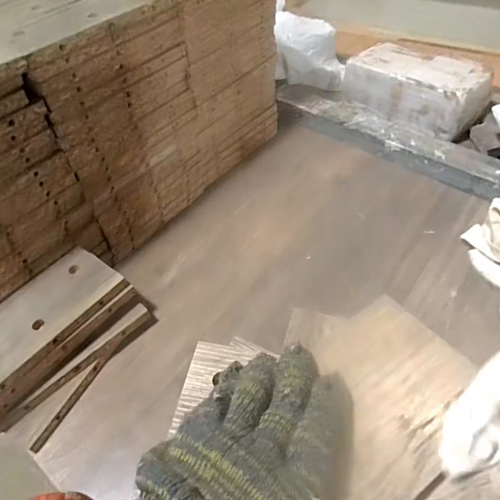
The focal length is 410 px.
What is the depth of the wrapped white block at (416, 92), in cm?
75.2
